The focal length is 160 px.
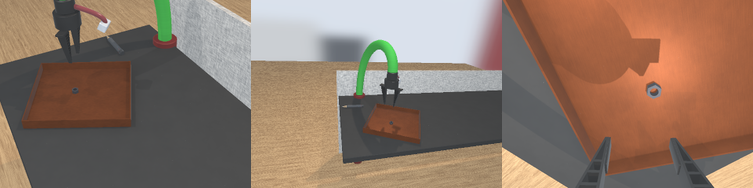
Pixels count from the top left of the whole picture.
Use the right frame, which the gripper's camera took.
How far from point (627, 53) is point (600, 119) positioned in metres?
0.117

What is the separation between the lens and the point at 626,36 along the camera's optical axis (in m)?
0.205

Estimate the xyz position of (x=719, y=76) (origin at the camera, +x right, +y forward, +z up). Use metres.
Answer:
(0.131, 0.225, 0.025)

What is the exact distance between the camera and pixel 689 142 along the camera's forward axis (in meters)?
0.278

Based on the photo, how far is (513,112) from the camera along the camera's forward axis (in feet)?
0.867

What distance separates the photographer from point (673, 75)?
0.227 meters

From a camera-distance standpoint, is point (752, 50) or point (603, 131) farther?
point (603, 131)

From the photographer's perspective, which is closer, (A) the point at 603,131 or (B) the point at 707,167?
(A) the point at 603,131

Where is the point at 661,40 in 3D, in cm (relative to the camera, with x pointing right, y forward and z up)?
(4.4, 20.6, 7.0)

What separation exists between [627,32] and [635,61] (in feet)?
0.129

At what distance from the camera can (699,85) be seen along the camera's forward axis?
0.760ft

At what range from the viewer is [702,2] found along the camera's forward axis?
187 millimetres

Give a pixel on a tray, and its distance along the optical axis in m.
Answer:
(637, 54), 0.215 m

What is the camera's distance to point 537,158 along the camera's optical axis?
309 mm

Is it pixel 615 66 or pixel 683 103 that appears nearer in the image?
pixel 615 66

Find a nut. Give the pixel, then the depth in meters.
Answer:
(655, 94), 0.234 meters

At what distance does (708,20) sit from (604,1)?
0.422 feet

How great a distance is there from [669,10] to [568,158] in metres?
0.300

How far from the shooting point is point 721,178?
4.185ft
